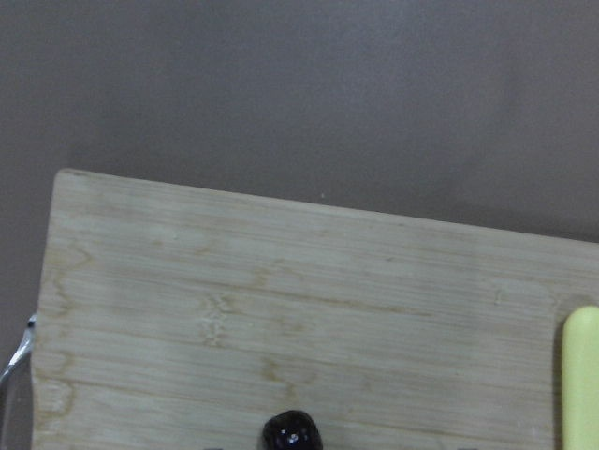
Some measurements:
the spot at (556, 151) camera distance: 20 cm
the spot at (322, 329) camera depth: 18 cm
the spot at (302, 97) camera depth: 19 cm
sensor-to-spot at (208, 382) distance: 18 cm
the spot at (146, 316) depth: 18 cm
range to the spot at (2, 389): 19 cm
